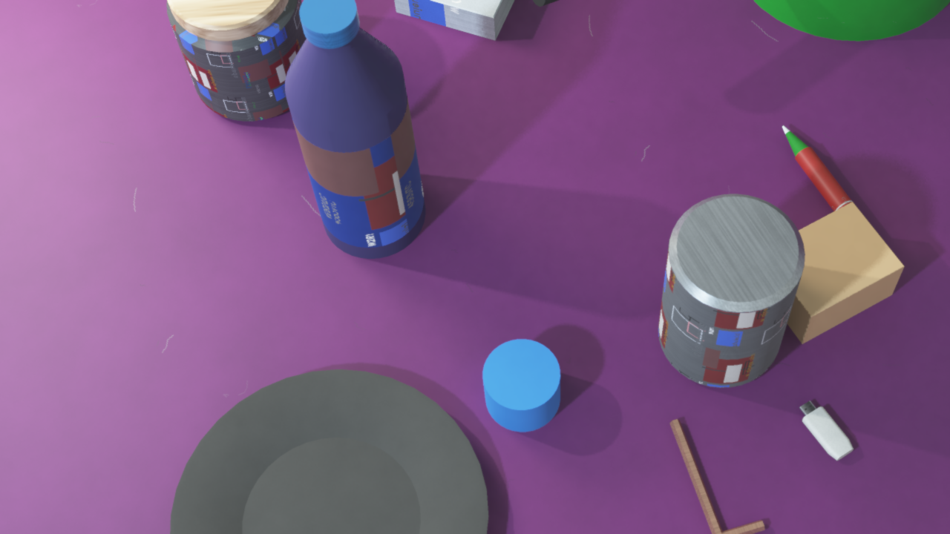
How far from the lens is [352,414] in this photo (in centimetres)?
87.6

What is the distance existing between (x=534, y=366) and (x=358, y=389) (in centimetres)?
10.8

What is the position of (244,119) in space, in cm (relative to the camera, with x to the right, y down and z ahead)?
(-15.4, -9.9, 98.3)

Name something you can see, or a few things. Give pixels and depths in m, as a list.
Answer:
- block (841, 272): 0.872 m
- cylinder (522, 385): 0.853 m

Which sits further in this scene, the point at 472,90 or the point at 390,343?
the point at 472,90

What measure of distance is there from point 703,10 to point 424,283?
28.1 cm

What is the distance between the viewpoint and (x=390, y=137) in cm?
83.1

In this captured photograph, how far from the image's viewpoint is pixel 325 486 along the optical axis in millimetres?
862

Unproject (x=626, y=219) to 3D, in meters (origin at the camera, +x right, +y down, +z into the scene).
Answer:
(0.097, -0.030, 0.940)

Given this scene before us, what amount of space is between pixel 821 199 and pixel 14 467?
0.527 metres

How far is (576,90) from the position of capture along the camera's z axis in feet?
3.246

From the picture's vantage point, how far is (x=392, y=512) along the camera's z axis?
85.2 centimetres

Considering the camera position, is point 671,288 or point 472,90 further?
point 472,90

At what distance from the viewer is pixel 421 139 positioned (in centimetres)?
97.7

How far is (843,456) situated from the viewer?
0.856m

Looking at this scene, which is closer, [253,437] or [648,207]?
[253,437]

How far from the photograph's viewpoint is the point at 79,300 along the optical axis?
934 mm

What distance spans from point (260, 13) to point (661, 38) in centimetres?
27.9
